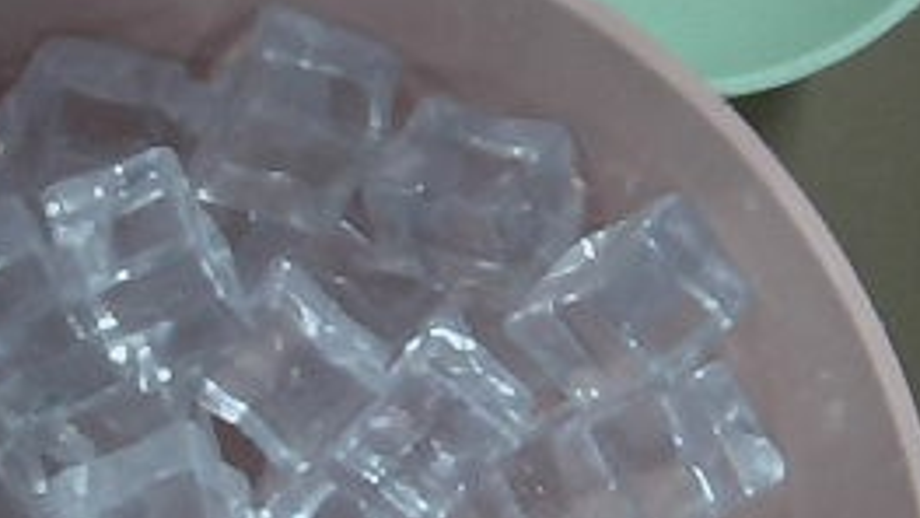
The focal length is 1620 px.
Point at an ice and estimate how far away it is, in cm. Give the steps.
Location: (473, 194)
Edges: (367, 168), (578, 221)
Apparent span = sqrt((578 - 367)^2 + (221 - 168)^2) = 218 px
True span ≈ 3.1 cm
Distance from the camera = focal length * true span / apparent span = 1620 * 3.1 / 218 = 23.0 cm
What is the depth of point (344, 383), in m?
0.24
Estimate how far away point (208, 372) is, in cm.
23.2
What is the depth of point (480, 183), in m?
0.23
